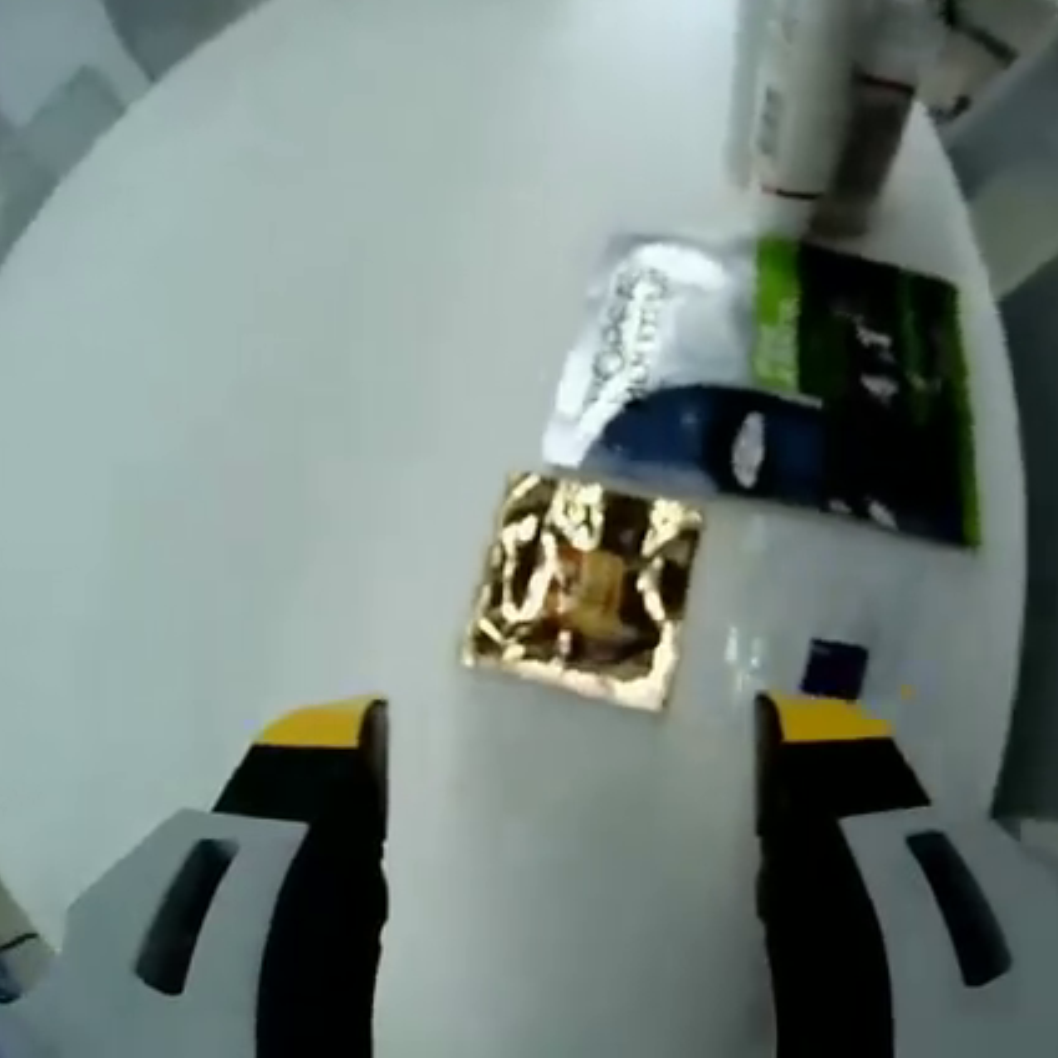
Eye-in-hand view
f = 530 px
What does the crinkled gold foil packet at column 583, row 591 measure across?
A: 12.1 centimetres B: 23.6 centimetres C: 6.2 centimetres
C: 6.2 centimetres
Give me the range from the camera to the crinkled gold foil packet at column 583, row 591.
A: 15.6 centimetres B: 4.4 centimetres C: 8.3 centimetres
A: 15.6 centimetres
